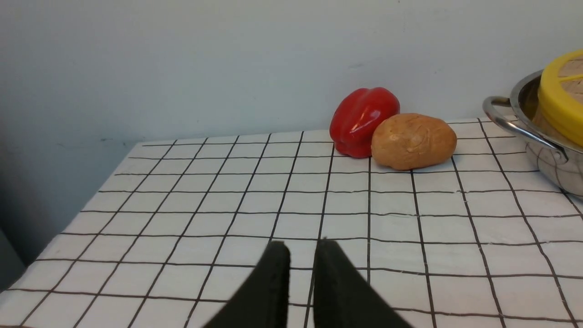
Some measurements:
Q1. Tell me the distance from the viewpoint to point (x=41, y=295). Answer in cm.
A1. 37.2

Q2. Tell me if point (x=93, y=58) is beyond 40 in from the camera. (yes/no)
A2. no

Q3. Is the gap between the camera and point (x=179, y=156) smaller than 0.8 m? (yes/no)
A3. yes

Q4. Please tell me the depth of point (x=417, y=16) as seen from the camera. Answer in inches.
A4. 19.6

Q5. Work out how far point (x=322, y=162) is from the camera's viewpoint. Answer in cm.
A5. 51.2

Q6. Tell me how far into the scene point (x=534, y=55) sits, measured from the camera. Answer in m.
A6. 0.509

